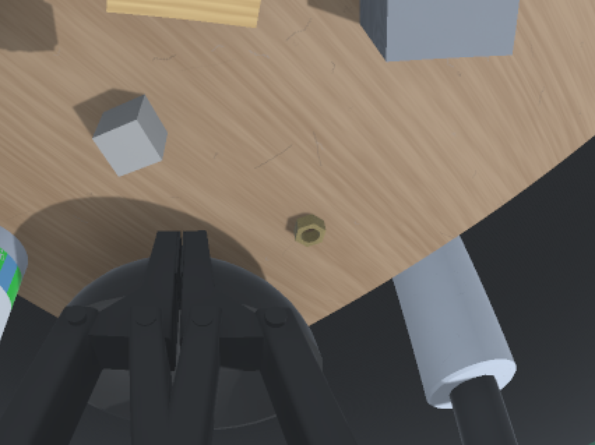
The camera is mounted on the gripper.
forward reach from the gripper tips to the nut ... 10.7 cm
fingertips to the block located at (x=130, y=136) ... 9.7 cm
approach-axis distance from the jaw tips to the spot at pixel (x=379, y=156) ... 11.0 cm
forward gap from the jaw tips along the gripper's axis to the spot at pixel (x=56, y=43) ... 11.4 cm
lateral gap from the jaws to the nut ... 6.0 cm to the right
required lateral move for the spot at pixel (x=56, y=43) ... Left
